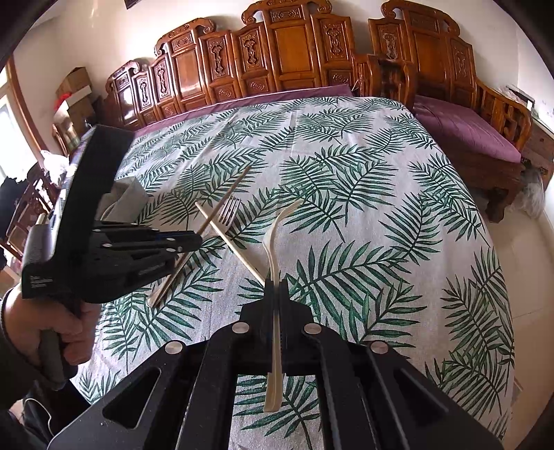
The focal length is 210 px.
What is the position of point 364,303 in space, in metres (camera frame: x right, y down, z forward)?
(0.080, 0.063, 0.176)

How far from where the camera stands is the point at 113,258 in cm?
10.2

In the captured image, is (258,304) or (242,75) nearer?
(258,304)

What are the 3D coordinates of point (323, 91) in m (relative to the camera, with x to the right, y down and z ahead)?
(0.240, -0.723, 0.892)

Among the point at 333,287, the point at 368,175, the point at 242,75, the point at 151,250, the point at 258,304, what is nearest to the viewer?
the point at 258,304

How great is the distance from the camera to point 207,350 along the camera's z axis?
0.214 ft

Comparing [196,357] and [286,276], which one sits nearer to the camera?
[196,357]

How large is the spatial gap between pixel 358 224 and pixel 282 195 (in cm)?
10.9

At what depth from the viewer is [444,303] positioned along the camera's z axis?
0.497 ft

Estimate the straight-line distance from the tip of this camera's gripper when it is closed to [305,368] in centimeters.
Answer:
6.4

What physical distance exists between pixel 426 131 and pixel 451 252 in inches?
12.69

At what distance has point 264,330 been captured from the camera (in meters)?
0.08

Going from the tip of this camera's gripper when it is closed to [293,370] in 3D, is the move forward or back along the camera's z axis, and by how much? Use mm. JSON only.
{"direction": "back", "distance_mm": 62}

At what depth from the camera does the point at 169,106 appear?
1215 mm

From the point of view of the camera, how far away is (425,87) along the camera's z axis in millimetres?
758

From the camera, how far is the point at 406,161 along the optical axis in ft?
0.94

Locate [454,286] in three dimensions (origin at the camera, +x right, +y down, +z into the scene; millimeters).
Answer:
(184, 55, 158)

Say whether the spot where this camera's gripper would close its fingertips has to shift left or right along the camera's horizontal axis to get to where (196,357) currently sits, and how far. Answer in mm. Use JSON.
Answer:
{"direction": "left", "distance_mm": 32}

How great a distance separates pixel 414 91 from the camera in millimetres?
464

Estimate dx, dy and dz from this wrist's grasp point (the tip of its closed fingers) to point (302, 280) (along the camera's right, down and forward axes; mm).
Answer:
(25, 9, 74)

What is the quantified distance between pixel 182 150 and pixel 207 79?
1008 millimetres

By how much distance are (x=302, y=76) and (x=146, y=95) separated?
1191 mm

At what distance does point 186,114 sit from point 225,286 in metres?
1.35

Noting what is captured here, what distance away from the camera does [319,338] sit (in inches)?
2.90

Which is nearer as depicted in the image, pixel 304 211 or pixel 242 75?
pixel 304 211

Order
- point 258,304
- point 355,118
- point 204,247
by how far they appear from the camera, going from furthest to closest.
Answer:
point 355,118 → point 204,247 → point 258,304

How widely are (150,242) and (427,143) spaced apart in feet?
1.54
